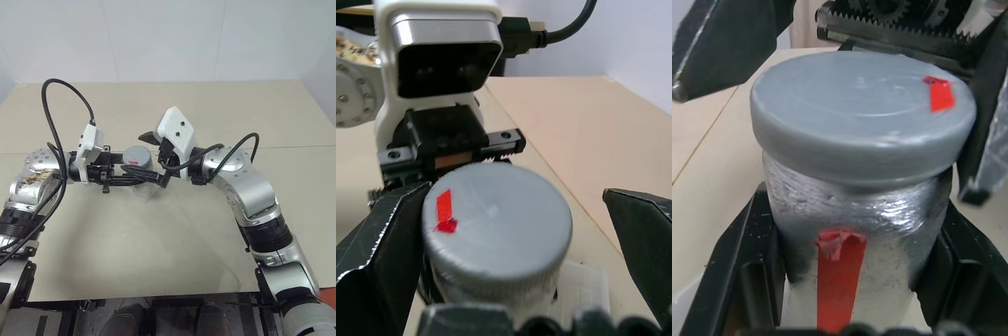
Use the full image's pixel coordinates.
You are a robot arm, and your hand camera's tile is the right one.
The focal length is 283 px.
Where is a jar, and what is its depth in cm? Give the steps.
Pixel: (854, 261)
Edges: (768, 195), (950, 185)
Size in pixels = √((950 - 768)² + (195 - 185)²) = 182 px
Real size ≈ 3.9 cm
Distance from the camera = focal length · real size / size in pixels = 283 · 3.9 / 182 = 6.1 cm
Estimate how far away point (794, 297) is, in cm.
8.1
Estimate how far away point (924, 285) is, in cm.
7.2
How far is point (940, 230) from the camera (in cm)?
6.6
